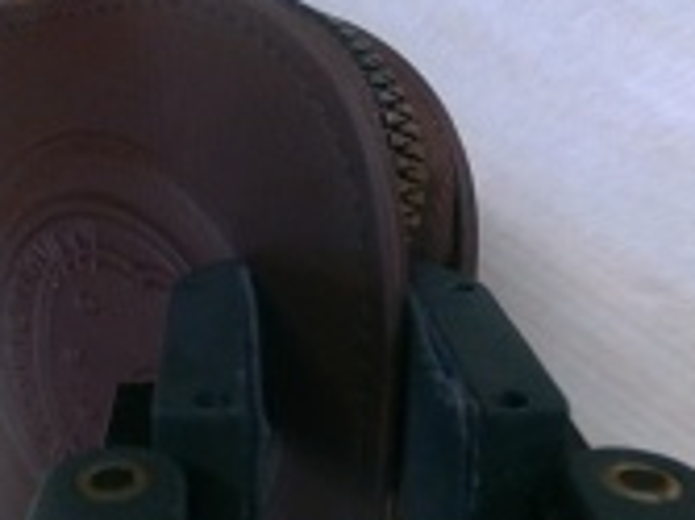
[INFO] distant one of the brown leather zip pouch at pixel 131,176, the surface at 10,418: the surface at 10,418
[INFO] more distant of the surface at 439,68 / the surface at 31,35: the surface at 439,68
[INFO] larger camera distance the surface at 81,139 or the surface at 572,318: the surface at 572,318
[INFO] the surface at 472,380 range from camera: 0.080 m
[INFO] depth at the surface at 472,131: 0.160 m
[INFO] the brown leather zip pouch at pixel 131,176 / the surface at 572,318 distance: 0.081 m
